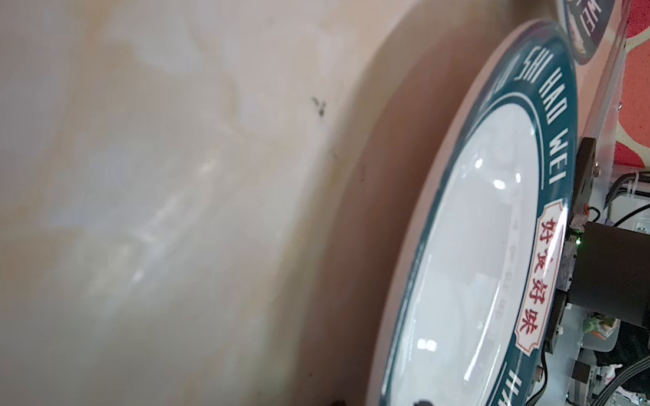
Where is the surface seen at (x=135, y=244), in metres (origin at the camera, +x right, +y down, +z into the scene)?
(-0.023, 0.005, 0.054)

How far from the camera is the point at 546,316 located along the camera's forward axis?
20.3cm

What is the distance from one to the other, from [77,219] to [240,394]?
4.1cm

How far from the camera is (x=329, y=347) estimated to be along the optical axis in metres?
0.090

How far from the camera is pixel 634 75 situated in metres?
0.453

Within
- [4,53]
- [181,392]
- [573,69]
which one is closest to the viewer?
[4,53]

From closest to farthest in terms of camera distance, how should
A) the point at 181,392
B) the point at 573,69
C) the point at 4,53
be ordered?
the point at 4,53 → the point at 181,392 → the point at 573,69

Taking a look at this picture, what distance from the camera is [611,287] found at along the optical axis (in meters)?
0.249

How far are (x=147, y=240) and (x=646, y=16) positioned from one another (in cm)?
56.0

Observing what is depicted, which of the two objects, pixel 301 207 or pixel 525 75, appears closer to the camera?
pixel 301 207

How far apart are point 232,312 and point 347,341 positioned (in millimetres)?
37

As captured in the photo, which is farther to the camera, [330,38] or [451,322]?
[451,322]

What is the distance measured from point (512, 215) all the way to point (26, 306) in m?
0.165

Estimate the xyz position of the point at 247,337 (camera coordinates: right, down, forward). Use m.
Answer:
(-0.013, 0.022, 0.071)

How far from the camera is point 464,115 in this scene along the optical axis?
74mm

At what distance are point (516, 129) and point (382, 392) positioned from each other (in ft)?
0.358

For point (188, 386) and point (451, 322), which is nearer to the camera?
point (188, 386)

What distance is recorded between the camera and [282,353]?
7.9cm

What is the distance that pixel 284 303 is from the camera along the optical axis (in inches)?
3.01

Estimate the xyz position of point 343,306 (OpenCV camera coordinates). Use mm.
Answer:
(5, 22, 91)

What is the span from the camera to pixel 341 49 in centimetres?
7.2

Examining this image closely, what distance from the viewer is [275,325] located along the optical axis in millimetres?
76

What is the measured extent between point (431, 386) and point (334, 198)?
80 millimetres
